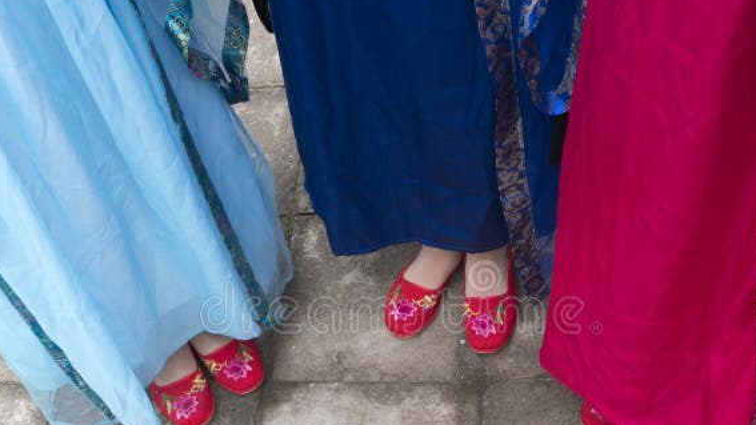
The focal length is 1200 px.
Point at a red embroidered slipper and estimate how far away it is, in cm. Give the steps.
Pixel: (491, 319)
Edge pixels: (475, 351), (511, 257)
Apparent size = √((511 − 475)² + (351 − 257)²) = 101 px
True size ≈ 16.5 cm
Depth = focal length × true size / apparent size = 1200 × 16.5 / 101 = 196.0 cm
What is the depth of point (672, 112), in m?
1.31
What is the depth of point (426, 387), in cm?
196.5
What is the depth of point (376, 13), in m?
1.60
